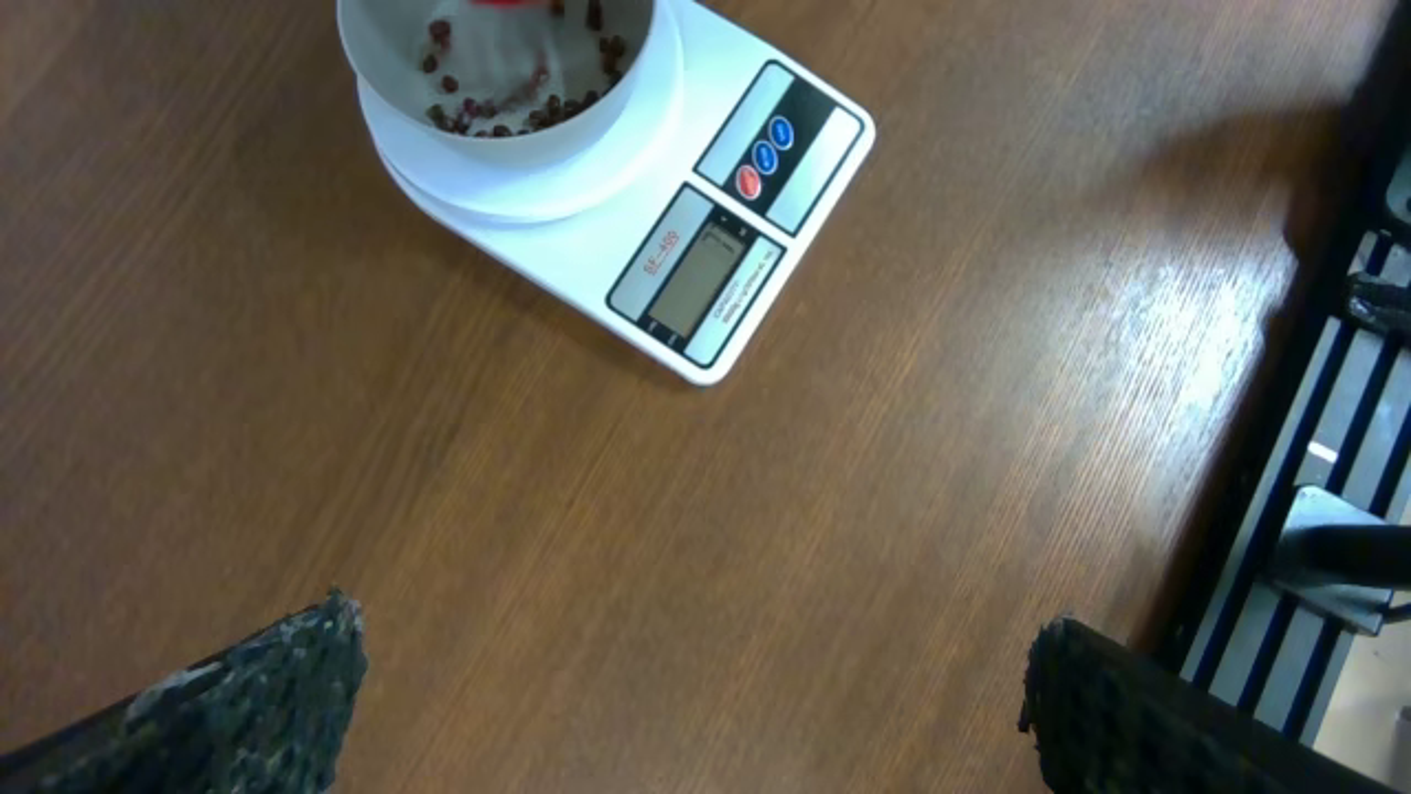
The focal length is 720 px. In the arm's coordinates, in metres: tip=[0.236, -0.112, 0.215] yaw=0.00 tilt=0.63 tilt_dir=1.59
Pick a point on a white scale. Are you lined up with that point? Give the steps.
White scale: pixel (658, 230)
Going straight down, the gripper lands at: (713, 563)
Offset right in the picture ≈ -0.026 m
Offset up in the picture ≈ 0.146 m
Picture right, in the arm's axes = (cos(yaw), sin(yaw)) = (cos(0.00), sin(0.00)) = (1.000, 0.000)
Picture up, in the arm's axes = (-sin(yaw), cos(yaw)) = (0.000, 1.000)
Move = offset right * picture right + offset up * picture up = -0.026 * (1.000, 0.000) + 0.146 * (0.000, 1.000) = (-0.026, 0.146) m
New position = tip + move = (0.236, -0.112) + (-0.026, 0.146) = (0.210, 0.034) m
Distance to move = sqrt((-0.026)^2 + 0.146^2) = 0.148 m
Lined up (within 0.02 m)? 0.148 >= 0.02, so no
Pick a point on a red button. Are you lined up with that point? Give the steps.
Red button: pixel (746, 177)
Going straight down, the gripper lands at: (713, 563)
Offset right in the picture ≈ 0.014 m
Offset up in the picture ≈ 0.174 m
Picture right, in the arm's axes = (cos(yaw), sin(yaw)) = (cos(0.00), sin(0.00)) = (1.000, 0.000)
Picture up, in the arm's axes = (-sin(yaw), cos(yaw)) = (0.000, 1.000)
Move = offset right * picture right + offset up * picture up = 0.014 * (1.000, 0.000) + 0.174 * (0.000, 1.000) = (0.014, 0.174) m
New position = tip + move = (0.236, -0.112) + (0.014, 0.174) = (0.250, 0.062) m
Distance to move = sqrt(0.014^2 + 0.174^2) = 0.175 m
Lined up (within 0.02 m)? 0.175 >= 0.02, so no
